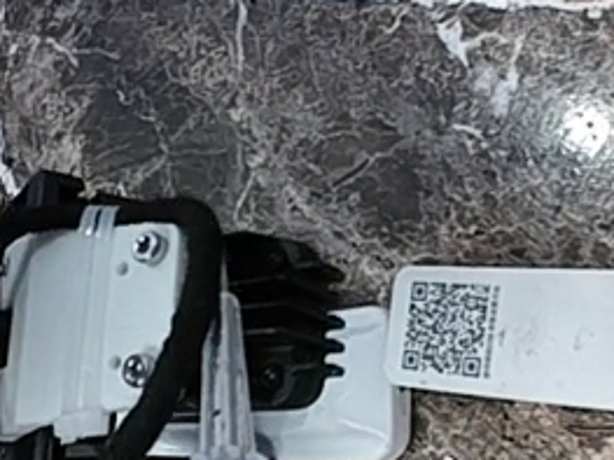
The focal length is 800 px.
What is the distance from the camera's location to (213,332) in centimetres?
14.5

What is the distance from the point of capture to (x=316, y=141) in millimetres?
294

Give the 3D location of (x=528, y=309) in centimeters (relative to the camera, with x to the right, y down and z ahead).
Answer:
(5.9, 2.1, 20.5)

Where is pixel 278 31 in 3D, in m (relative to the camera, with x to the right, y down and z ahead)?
(-0.011, -0.080, 0.317)

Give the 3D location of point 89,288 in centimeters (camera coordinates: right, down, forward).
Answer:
(-4.8, 1.3, 17.4)

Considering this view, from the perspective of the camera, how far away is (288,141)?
0.302m

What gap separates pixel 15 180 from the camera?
1.411ft

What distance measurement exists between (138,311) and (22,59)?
34.8cm

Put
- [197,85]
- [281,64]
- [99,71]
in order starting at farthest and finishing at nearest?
[99,71] → [197,85] → [281,64]

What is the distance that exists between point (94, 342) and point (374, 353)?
3.86 inches

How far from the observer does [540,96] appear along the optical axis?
0.783 ft

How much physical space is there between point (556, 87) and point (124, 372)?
6.13 inches

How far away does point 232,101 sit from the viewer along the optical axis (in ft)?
1.070

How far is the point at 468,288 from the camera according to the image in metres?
0.218

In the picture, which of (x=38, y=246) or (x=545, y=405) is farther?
(x=545, y=405)

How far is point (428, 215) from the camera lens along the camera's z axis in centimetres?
25.7

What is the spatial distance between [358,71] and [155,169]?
110mm

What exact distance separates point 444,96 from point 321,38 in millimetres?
65

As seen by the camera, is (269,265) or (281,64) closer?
(269,265)

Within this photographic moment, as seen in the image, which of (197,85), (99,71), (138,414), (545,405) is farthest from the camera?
(99,71)

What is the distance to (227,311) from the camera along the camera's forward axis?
0.148m

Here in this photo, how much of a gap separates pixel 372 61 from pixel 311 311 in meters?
0.143

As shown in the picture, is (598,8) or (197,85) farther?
(197,85)
